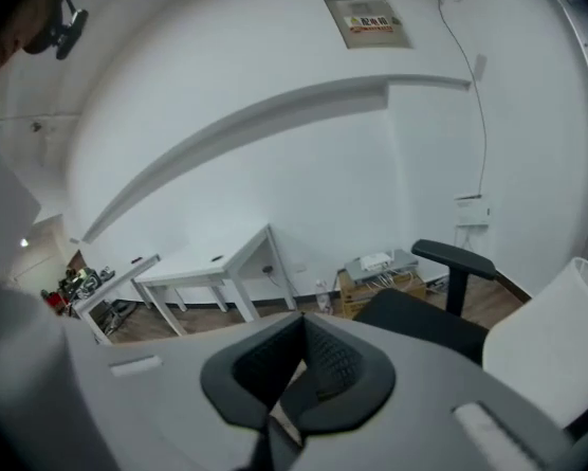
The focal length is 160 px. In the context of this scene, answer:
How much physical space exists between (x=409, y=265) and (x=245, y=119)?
4.354 feet

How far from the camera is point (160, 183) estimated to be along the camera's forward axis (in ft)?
3.751

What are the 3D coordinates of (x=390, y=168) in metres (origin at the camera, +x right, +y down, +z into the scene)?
(0.593, -0.414, 0.842)

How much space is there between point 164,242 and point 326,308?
1604 mm

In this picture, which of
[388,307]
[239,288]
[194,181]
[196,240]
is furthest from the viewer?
[196,240]

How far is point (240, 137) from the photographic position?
0.919 metres

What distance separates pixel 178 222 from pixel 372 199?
154.8 cm

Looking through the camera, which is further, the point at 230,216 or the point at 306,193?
the point at 230,216

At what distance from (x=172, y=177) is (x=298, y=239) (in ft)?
3.749

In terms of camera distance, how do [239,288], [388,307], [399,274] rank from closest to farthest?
1. [388,307]
2. [239,288]
3. [399,274]

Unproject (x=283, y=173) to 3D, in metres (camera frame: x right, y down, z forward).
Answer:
(-0.065, -0.391, 0.962)

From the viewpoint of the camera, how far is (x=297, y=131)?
2.815ft

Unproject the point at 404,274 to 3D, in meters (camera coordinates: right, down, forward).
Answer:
(0.632, 0.227, 0.784)

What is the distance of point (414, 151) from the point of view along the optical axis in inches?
28.93

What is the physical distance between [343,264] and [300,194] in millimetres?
576

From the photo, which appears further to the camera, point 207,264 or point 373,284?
point 373,284

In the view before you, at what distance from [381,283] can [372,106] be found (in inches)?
41.10

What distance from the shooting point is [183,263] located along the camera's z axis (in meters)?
0.777

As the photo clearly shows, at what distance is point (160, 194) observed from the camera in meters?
1.178

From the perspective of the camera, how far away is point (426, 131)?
667mm

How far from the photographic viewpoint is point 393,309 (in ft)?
1.353

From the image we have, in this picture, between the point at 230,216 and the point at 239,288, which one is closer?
the point at 239,288

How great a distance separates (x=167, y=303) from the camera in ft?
5.598
